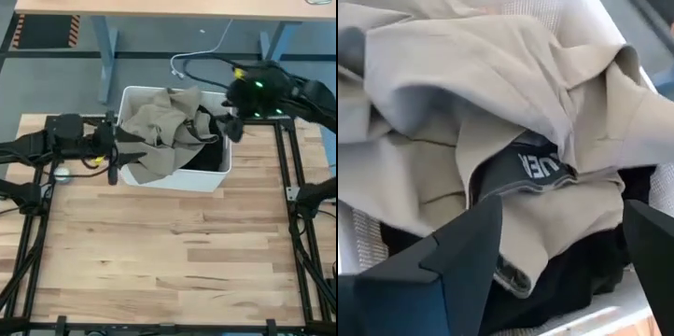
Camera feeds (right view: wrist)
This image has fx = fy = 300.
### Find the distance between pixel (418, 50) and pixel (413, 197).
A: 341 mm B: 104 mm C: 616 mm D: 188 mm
B

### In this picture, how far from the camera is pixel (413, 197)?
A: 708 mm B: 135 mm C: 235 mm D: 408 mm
C

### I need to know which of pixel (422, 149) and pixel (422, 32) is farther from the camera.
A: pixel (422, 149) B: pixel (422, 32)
A

